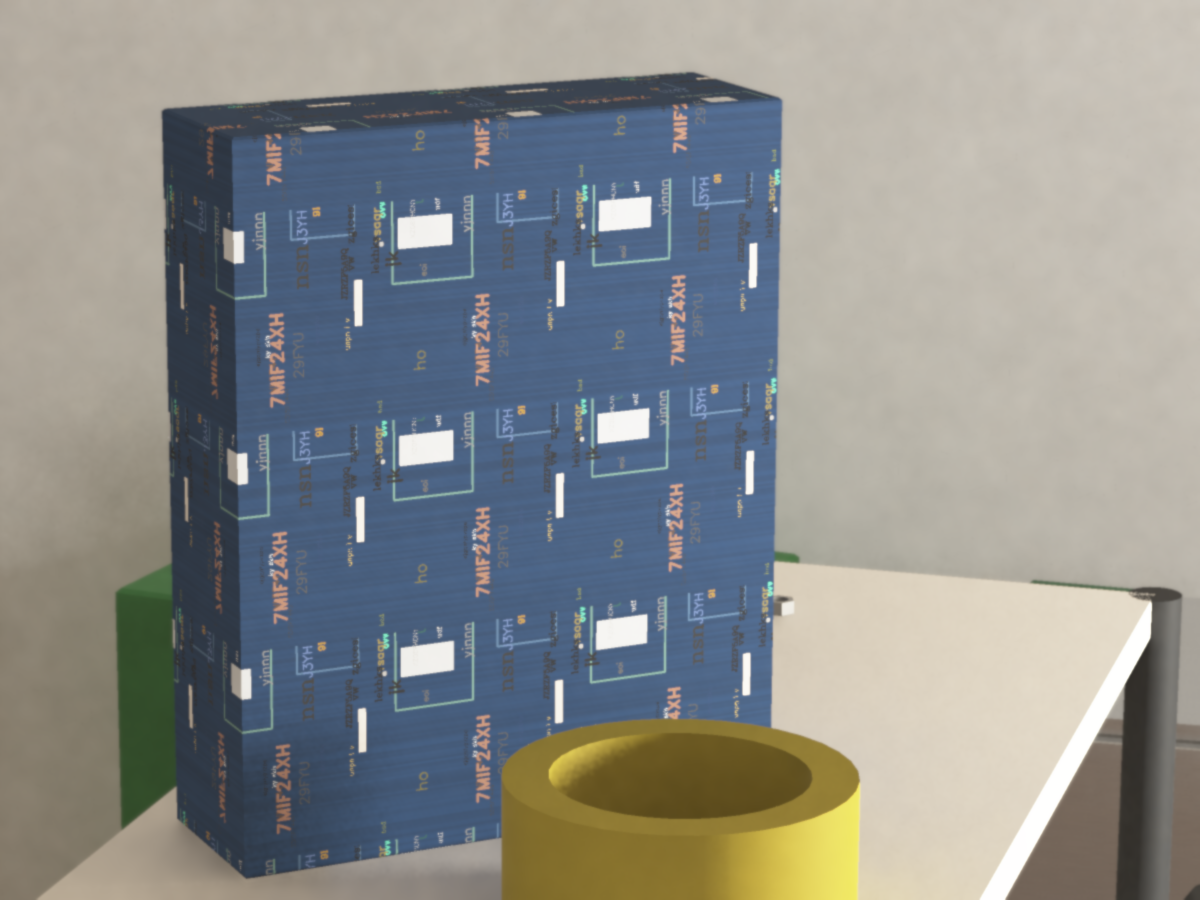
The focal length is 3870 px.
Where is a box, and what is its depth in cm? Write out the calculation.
Location: (461, 443)
Edge pixels: (471, 87), (487, 839)
Apparent size = √((487 - 471)² + (839 - 87)²) = 752 px
Actual size ≈ 23.2 cm
Distance = focal length · actual size / apparent size = 3870 · 23.2 / 752 = 119.4 cm
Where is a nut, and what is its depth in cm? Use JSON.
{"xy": [783, 605], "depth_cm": 143.6}
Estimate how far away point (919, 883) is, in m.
1.166
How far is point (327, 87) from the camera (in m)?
3.845
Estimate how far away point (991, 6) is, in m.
3.677
